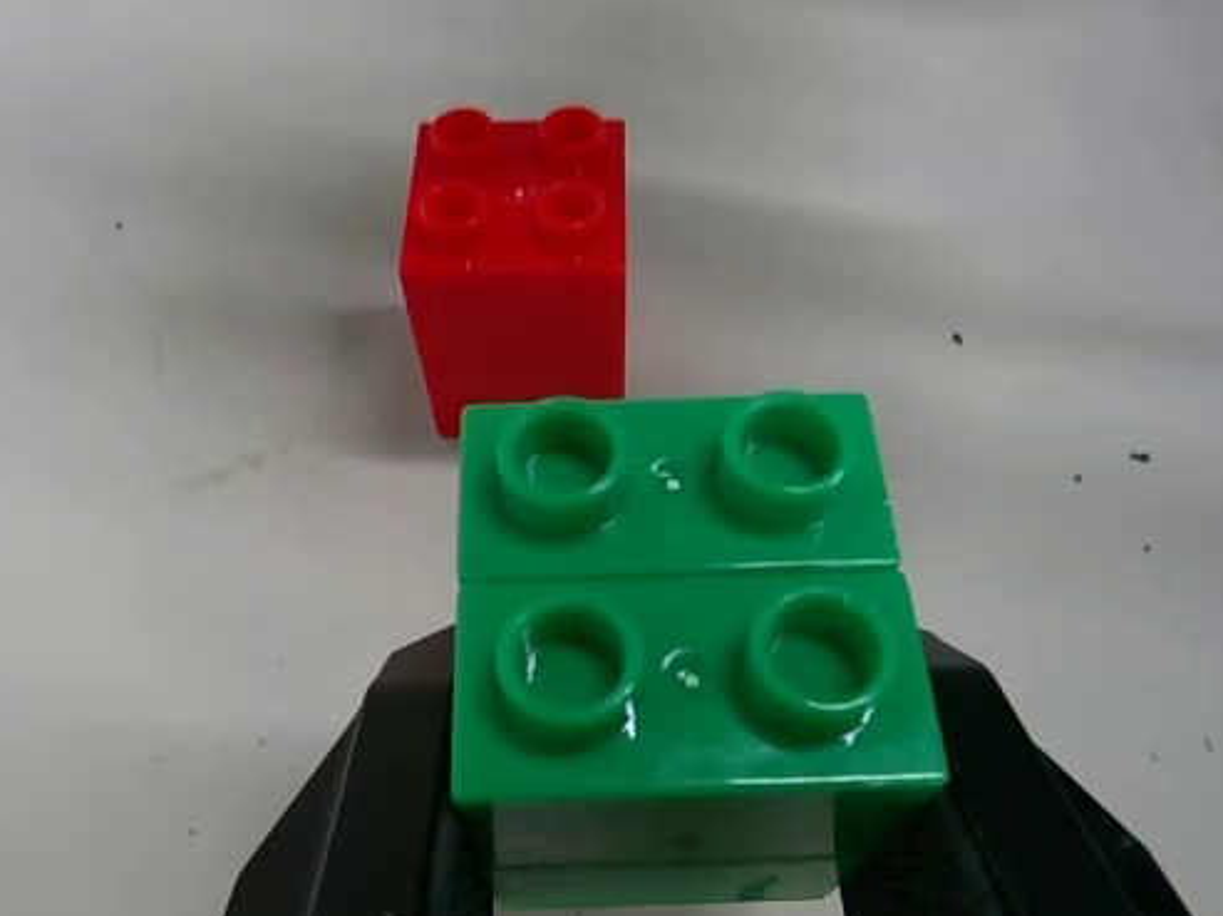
If the green cube at (695, 706) and the red cube at (512, 251) were towed in a line straight toward the camera, would the red cube at (512, 251) be in front?

No

Ranked by vertical place in the image, with rank 1 nearest the top edge, which of the red cube at (512, 251) or the green cube at (695, 706) has the lower-numbered rank?

The red cube

Ranking the objects by how close they appear to the image's bottom edge, closest first, does the green cube at (695, 706) rank above the red cube at (512, 251)?

Yes

